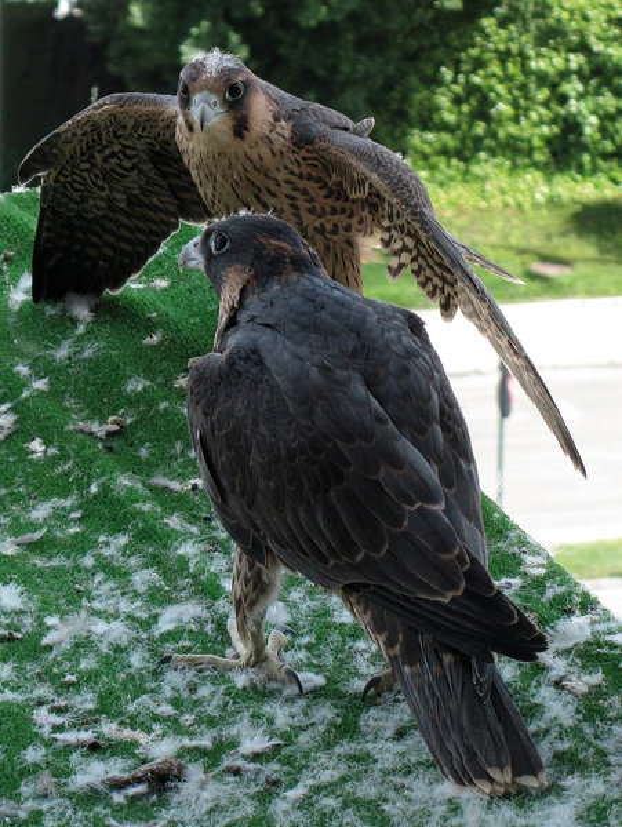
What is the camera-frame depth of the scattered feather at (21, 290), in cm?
450.4
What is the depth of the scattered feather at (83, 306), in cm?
433.2
